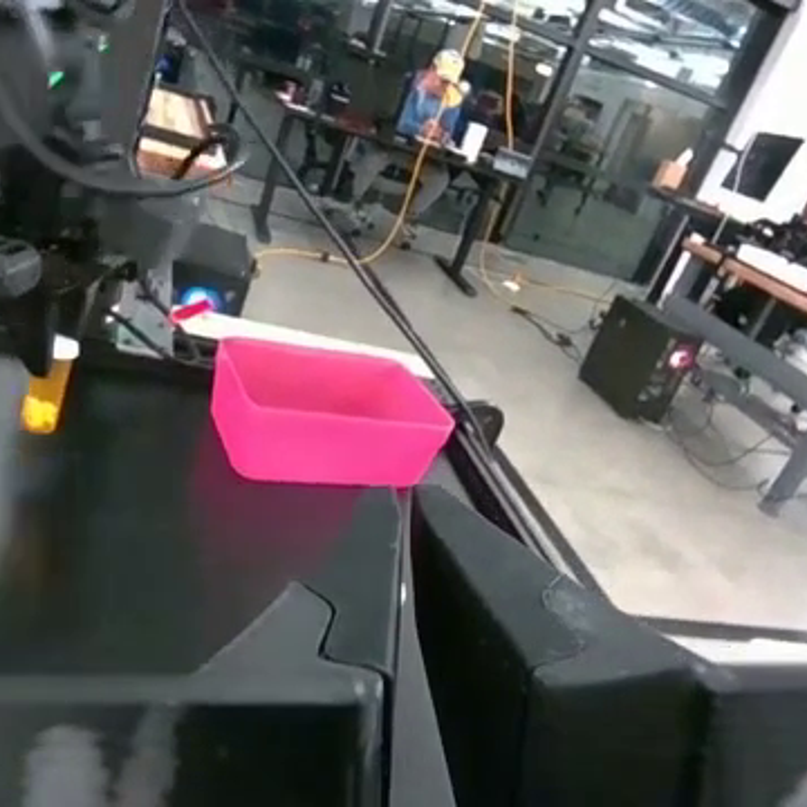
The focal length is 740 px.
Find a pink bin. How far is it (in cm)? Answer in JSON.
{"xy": [330, 418], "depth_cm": 55.6}
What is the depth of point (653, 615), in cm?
206.3
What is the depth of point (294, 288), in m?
3.486
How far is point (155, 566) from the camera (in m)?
0.452
